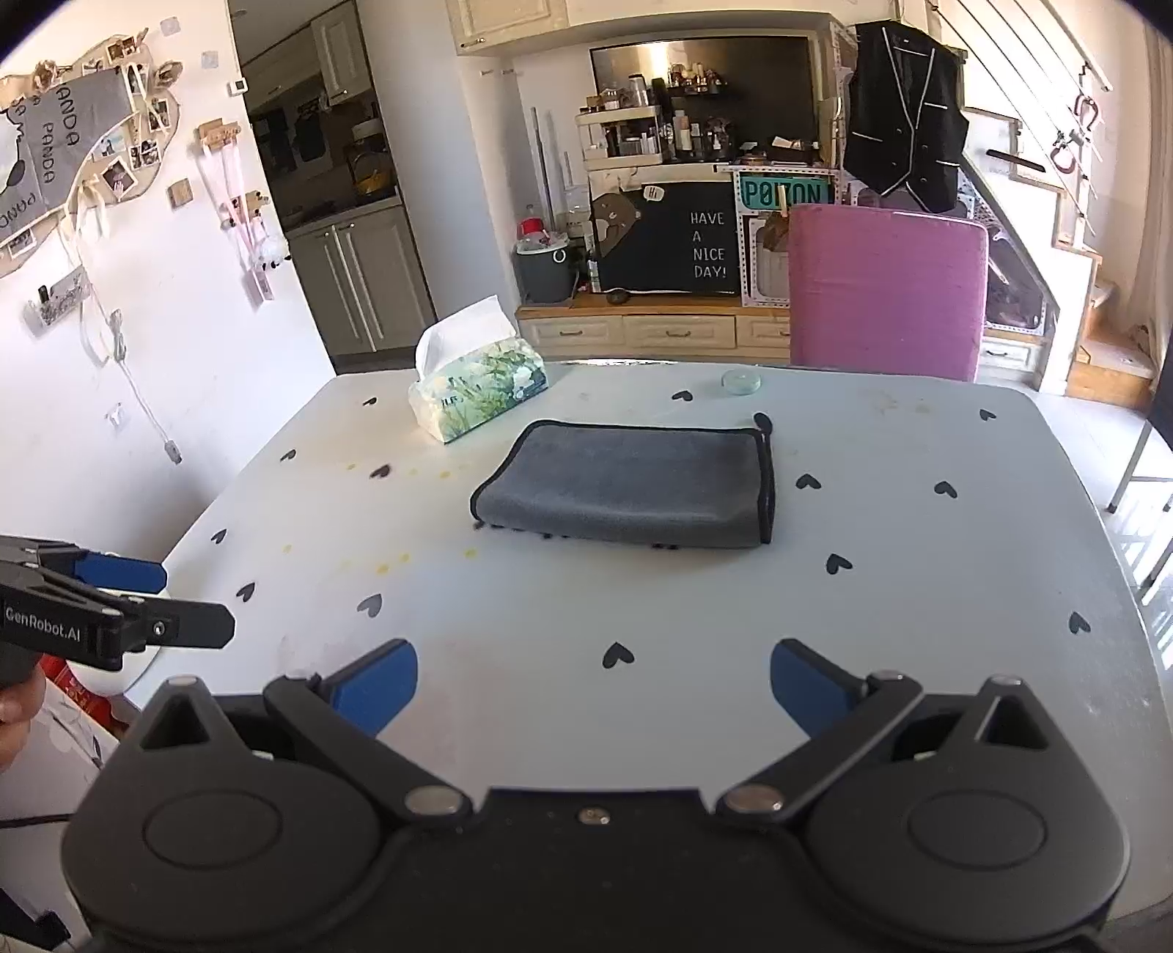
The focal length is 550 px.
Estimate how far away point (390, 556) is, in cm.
55.0
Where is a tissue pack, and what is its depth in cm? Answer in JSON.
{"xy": [486, 382], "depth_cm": 68.6}
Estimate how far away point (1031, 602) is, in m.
0.374
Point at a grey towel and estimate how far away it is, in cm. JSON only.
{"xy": [588, 481], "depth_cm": 57.2}
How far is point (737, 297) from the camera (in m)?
2.103
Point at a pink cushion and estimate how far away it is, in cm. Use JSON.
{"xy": [885, 289], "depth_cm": 159.4}
